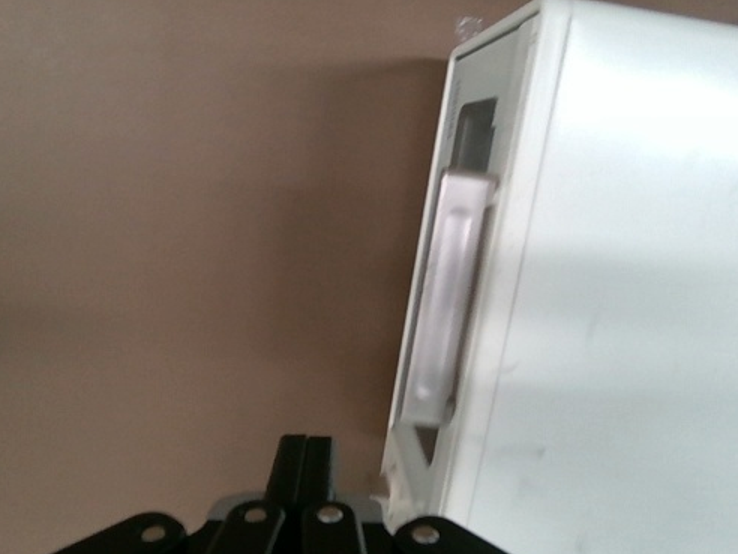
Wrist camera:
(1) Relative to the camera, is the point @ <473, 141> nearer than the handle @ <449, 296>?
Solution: no
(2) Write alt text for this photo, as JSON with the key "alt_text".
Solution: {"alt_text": "A tilted view of a white boxy object with a pale handle on a brown surface, with a black gripper at the bottom edge."}
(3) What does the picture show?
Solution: A black gripper is near a large white boxy object, seen at a tilt against a plain brown background.
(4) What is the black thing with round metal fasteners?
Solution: A robotic gripper
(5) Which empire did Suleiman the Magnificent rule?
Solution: The Ottoman Empire
